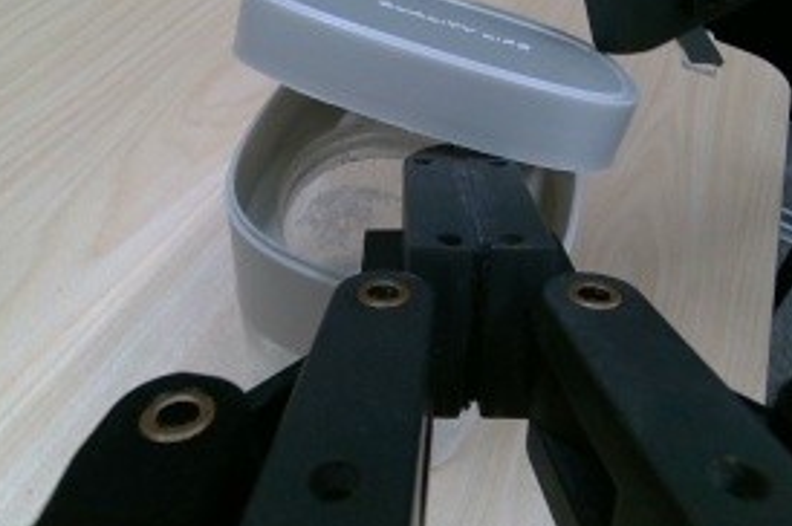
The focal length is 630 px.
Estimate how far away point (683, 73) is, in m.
0.356
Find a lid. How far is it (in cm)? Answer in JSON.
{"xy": [385, 47], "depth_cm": 10.3}
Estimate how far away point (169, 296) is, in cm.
22.4
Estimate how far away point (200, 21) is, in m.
0.327
